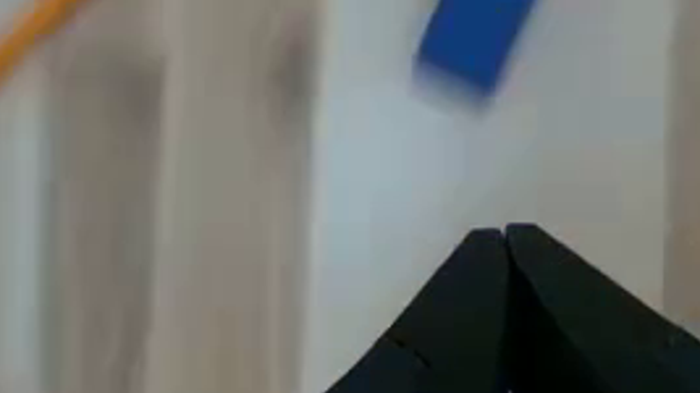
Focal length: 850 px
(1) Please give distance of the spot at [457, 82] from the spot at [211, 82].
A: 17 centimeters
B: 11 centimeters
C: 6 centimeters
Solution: C
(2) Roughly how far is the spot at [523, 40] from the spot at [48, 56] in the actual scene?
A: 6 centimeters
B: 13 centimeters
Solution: B
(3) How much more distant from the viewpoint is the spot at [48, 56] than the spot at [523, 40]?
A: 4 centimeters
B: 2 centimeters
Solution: A
